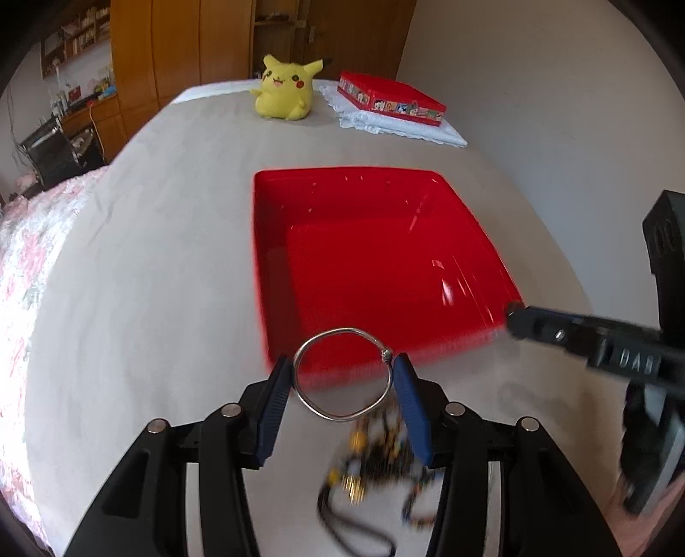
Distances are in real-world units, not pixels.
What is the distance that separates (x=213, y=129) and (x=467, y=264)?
1.839 ft

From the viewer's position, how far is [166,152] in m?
0.383

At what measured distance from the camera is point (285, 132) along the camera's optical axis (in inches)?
18.02

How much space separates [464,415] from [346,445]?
16.3cm

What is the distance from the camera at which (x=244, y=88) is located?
63.8 centimetres

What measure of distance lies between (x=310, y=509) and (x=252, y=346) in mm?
158

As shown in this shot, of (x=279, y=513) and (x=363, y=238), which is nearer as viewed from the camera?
(x=279, y=513)

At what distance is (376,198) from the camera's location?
34.8 cm

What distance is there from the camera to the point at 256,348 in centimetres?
23.1

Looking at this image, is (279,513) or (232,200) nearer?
(279,513)

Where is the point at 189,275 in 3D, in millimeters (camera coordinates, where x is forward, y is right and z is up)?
(258, -172, 18)

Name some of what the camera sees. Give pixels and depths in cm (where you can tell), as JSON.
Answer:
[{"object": "open red bin", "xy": [471, 223], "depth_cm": 28.7}, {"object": "bed", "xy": [30, 246]}, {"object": "white pillow", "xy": [411, 129], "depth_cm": 53.2}, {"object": "yellow plush toy", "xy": [285, 88], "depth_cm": 41.1}, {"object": "closed red tin", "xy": [392, 99], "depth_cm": 50.5}, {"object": "thin silver bangle", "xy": [343, 374]}]

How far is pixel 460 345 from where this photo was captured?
0.755 ft

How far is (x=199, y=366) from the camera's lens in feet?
0.693

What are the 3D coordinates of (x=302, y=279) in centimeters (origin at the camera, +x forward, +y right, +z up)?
(28.0, -4.3, 1.4)

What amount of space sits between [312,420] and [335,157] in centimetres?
41.0

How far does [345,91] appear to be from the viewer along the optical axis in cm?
58.1

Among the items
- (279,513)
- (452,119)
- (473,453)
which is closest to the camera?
(473,453)
